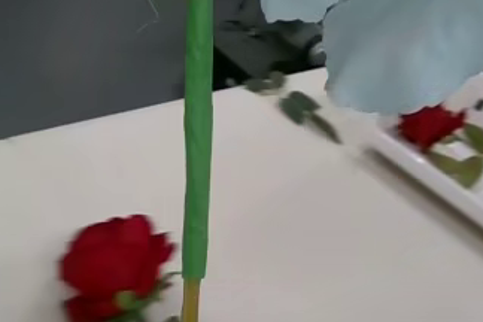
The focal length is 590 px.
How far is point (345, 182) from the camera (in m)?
0.713
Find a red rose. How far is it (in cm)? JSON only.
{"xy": [430, 127], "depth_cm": 80.3}
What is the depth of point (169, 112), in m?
0.694
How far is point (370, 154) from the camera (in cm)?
79.9
